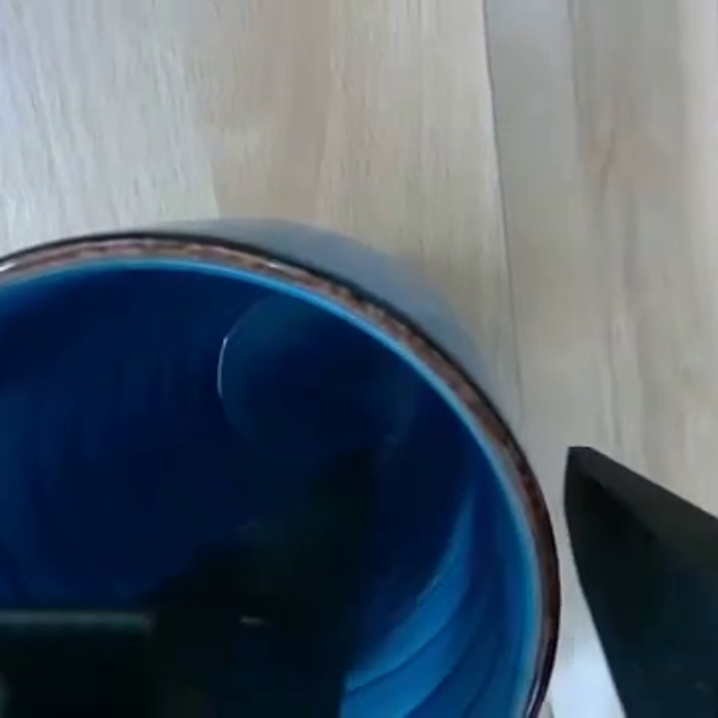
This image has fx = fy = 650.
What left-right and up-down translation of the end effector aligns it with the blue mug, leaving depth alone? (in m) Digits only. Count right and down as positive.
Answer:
(-0.070, -0.006)
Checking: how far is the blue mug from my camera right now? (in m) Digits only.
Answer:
0.122
